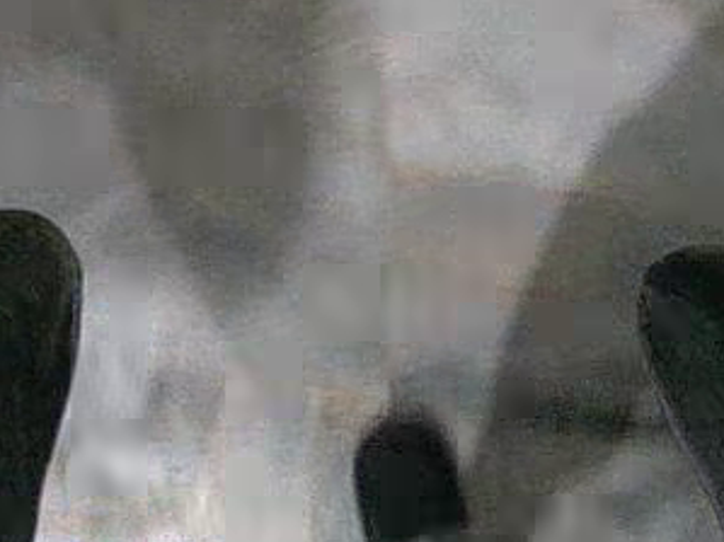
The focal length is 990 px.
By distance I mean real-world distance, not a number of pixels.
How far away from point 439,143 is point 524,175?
0.06 metres

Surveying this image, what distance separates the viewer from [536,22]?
0.68 m

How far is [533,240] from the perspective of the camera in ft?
2.18

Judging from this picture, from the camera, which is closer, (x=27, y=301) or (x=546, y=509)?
(x=27, y=301)

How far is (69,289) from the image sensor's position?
0.312 ft

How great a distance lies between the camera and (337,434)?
64.8cm

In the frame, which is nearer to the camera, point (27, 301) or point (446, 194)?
point (27, 301)

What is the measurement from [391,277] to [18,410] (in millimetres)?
579

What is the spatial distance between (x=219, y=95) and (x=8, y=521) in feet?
1.97

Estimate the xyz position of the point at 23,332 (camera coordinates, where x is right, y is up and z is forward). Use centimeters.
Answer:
(-2.8, -0.5, 8.0)

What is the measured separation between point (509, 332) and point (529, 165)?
0.11m

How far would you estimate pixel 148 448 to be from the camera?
64.3cm

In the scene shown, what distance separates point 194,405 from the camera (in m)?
0.65

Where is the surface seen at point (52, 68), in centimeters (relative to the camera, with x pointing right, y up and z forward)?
(-21.3, 13.9, 65.7)

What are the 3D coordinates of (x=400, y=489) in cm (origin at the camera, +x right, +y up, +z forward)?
(2.3, -13.4, 61.3)

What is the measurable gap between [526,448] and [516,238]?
0.14 metres

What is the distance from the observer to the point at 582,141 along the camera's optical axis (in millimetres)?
674

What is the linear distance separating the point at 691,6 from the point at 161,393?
450mm

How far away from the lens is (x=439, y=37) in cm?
67.4

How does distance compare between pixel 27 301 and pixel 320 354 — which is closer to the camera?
pixel 27 301

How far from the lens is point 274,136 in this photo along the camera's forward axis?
2.167ft
